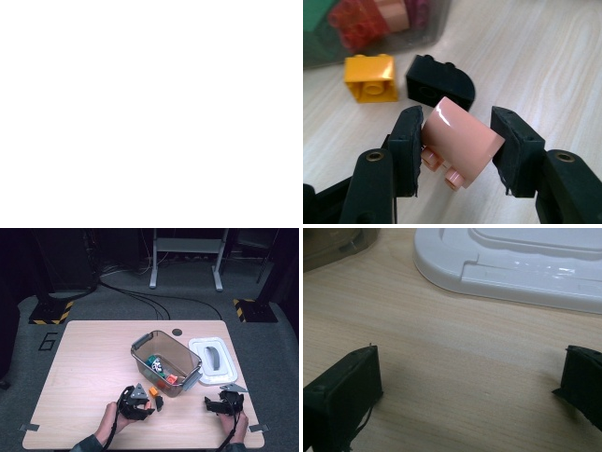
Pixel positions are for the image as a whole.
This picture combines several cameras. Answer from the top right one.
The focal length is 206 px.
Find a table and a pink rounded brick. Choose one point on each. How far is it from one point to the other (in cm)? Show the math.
Table: pixel (569, 62), depth ≈ 18.9 cm
Pink rounded brick: pixel (460, 139), depth ≈ 9.0 cm
Gap across the image ≈ 12.6 cm
Depth gap = 18.9 - 9.0 = 9.9 cm
Straight-line distance = √(gap across the image² + depth gap²) = √(12.6² + 9.9²) = 16.0 cm
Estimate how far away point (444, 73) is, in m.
0.14
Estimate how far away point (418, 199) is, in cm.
13.4
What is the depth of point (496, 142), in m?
0.09
